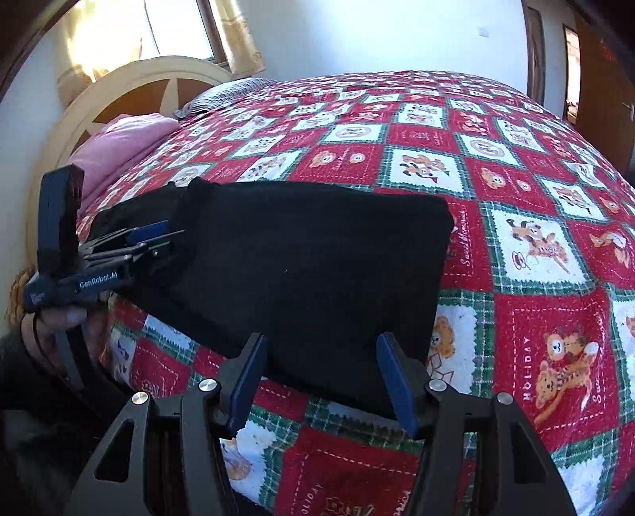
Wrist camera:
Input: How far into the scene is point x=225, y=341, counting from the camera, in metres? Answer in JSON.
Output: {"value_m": 0.144}
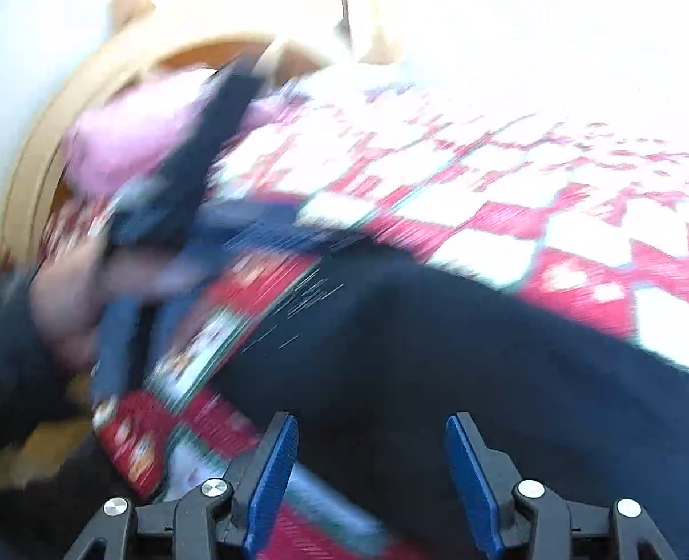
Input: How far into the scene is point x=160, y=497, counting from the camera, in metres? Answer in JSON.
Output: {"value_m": 0.191}
